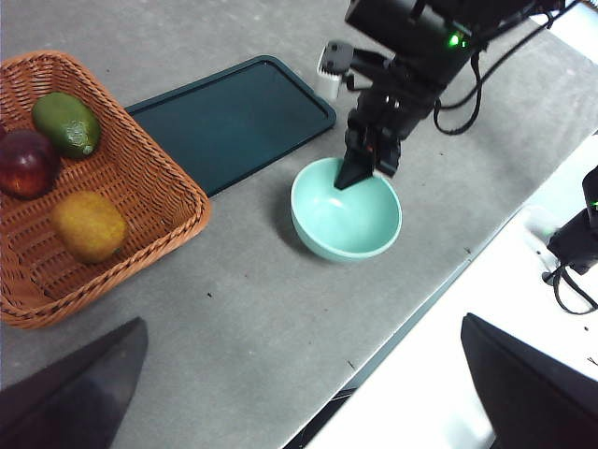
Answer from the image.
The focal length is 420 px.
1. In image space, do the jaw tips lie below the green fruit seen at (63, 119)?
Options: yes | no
yes
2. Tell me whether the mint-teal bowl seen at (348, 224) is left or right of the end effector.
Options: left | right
right
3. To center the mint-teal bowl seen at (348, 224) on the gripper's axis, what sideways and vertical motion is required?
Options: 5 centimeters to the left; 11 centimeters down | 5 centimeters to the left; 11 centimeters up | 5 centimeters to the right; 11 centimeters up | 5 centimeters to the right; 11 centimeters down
5 centimeters to the right; 11 centimeters down
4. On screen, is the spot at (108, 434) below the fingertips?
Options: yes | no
yes
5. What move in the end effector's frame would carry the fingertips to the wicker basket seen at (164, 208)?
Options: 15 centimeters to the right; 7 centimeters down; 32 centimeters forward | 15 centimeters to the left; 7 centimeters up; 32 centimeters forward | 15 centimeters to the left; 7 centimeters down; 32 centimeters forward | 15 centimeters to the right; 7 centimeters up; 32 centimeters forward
15 centimeters to the left; 7 centimeters down; 32 centimeters forward
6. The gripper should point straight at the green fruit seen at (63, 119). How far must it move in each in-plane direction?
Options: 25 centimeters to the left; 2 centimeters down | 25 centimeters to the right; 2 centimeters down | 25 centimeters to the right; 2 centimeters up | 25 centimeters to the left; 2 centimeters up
25 centimeters to the left; 2 centimeters up
